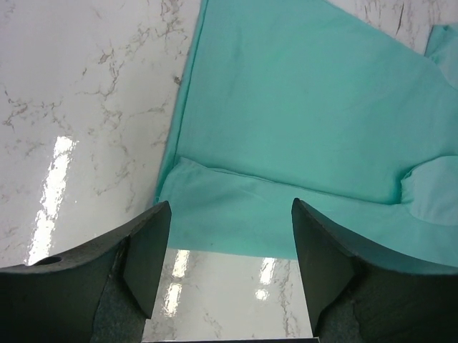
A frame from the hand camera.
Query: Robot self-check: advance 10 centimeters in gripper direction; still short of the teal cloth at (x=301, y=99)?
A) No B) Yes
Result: B)
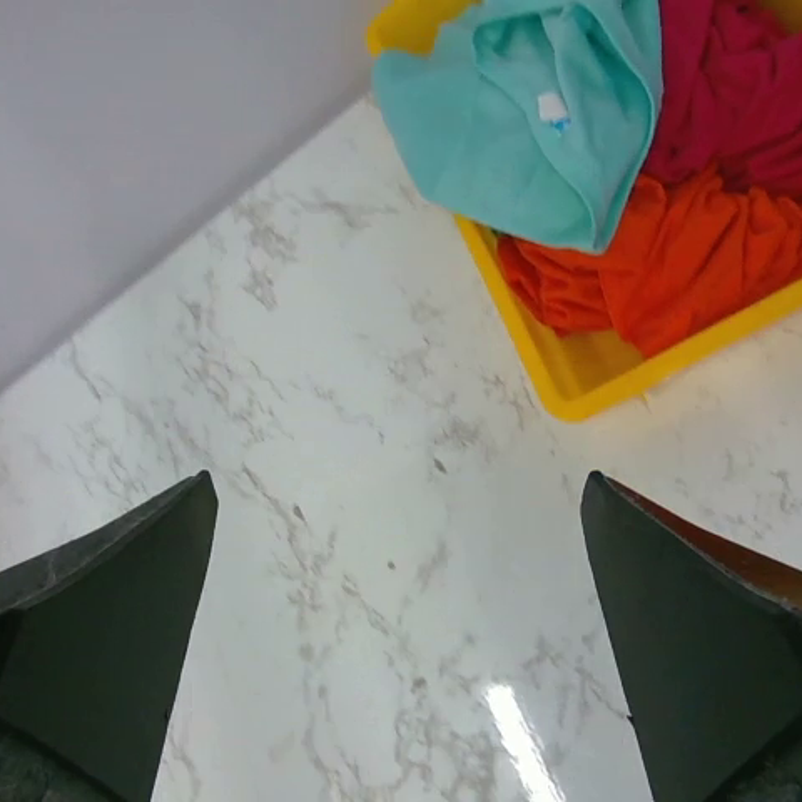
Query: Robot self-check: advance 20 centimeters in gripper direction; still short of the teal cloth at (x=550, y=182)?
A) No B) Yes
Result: B)
